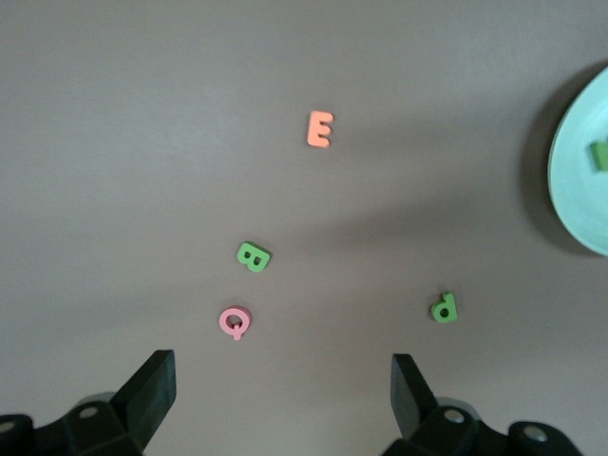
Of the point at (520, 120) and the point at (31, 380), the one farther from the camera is the point at (31, 380).
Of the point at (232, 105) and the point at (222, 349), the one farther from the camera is the point at (222, 349).
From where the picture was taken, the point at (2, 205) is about 37.4 centimeters away.
